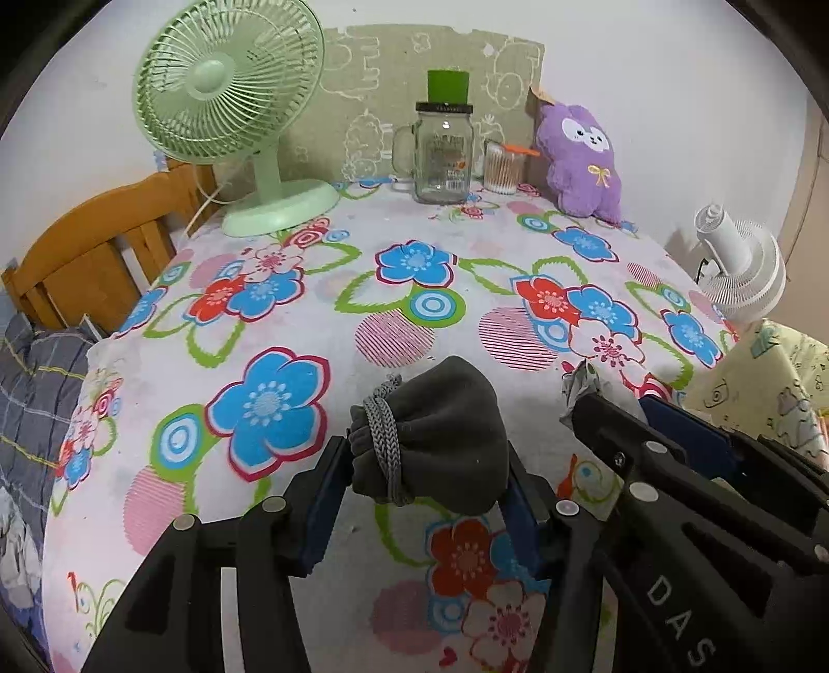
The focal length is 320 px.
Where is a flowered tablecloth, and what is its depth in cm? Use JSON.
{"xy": [311, 321], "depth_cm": 23.1}
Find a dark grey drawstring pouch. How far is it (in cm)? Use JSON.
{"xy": [441, 435], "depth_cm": 9.9}
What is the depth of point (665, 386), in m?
0.191
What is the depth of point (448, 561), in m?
0.125
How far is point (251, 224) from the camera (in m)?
0.340
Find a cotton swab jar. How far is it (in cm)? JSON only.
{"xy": [503, 166], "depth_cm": 40.7}
